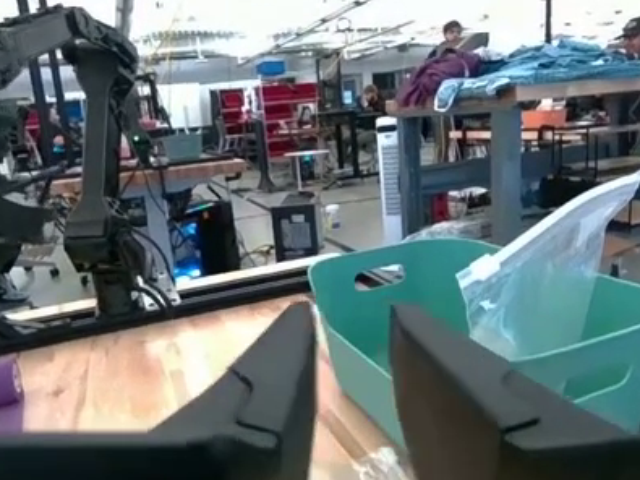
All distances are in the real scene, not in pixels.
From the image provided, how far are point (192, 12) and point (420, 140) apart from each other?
3668 mm

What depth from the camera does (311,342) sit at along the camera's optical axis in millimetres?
89

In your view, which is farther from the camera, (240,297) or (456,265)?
(240,297)

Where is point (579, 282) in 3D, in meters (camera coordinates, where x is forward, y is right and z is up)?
(0.356, 0.174, -0.029)

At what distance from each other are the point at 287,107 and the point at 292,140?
305 mm

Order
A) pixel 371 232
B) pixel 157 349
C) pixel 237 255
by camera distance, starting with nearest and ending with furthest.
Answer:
1. pixel 157 349
2. pixel 237 255
3. pixel 371 232

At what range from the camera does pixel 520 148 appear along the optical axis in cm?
160.5

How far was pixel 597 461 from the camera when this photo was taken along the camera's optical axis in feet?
0.146

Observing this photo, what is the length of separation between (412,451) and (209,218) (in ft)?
9.632

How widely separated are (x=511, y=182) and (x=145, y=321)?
1256 mm

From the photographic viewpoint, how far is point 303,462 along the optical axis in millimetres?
83

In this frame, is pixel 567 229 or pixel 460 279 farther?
pixel 567 229

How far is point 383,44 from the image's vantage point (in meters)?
5.066

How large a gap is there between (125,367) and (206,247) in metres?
2.431

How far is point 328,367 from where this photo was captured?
21.89 inches

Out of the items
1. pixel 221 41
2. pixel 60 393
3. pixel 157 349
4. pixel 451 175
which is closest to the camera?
pixel 60 393

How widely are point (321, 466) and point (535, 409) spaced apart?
0.369 metres

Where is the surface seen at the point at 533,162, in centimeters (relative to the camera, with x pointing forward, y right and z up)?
(234.0, 94.1, 33.9)

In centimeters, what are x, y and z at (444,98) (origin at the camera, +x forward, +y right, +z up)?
(167.7, 39.4, 45.0)

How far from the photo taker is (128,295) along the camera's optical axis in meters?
0.725

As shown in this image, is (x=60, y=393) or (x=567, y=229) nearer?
(x=567, y=229)

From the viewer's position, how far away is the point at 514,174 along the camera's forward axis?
161.9 centimetres

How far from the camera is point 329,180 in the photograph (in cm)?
520.3
